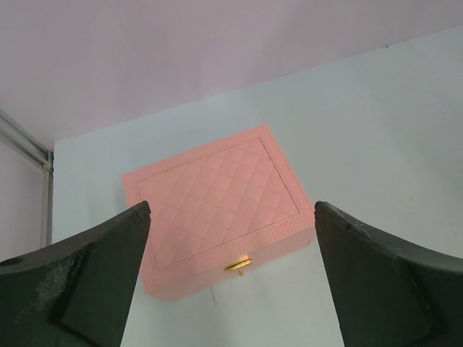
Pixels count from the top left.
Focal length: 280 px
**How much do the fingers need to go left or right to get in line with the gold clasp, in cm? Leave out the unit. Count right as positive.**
+1.6

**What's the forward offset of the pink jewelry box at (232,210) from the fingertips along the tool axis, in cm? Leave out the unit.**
11.6

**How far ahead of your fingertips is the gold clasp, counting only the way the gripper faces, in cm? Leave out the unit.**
6.0

